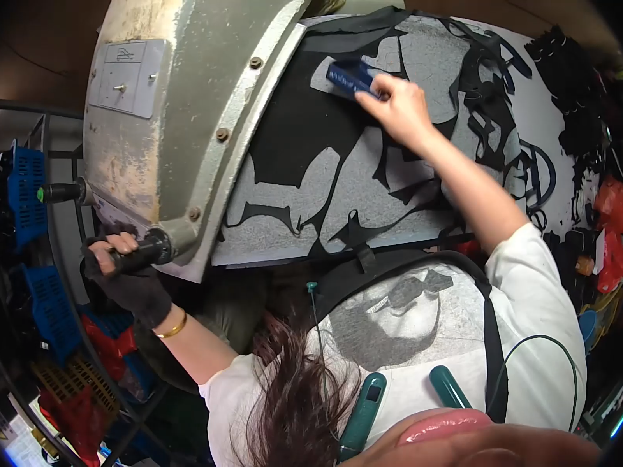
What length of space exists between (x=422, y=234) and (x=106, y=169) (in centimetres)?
57.0

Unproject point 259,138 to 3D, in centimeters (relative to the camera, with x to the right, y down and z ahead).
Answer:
(-9.4, -17.4, 40.6)

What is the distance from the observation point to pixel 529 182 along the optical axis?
1.700 ft

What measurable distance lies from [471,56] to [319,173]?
42.9 cm

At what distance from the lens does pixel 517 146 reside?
366 mm

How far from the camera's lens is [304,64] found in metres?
0.373

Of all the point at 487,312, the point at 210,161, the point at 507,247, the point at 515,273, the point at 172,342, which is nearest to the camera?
the point at 487,312

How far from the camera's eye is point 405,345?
0.615 feet

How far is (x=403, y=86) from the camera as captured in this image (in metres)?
0.253

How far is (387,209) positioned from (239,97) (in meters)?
0.315

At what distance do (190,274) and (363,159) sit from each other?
0.381 meters

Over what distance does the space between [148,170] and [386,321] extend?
34.1 centimetres

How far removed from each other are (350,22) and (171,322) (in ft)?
2.002

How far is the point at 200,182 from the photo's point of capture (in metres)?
0.343

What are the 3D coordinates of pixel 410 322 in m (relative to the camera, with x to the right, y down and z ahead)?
(0.094, 0.084, 0.203)

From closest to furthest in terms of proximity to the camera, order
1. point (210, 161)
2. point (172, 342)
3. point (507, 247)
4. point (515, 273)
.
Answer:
1. point (515, 273)
2. point (507, 247)
3. point (172, 342)
4. point (210, 161)

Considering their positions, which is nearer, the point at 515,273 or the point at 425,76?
the point at 515,273

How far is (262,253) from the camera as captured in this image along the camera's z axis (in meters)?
0.444

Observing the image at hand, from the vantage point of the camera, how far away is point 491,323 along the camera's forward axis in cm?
16.7

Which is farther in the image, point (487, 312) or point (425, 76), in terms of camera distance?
point (425, 76)

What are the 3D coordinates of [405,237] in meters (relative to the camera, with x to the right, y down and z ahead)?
(0.174, 0.007, 0.420)

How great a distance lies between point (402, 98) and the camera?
257 millimetres

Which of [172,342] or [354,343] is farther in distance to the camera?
[172,342]
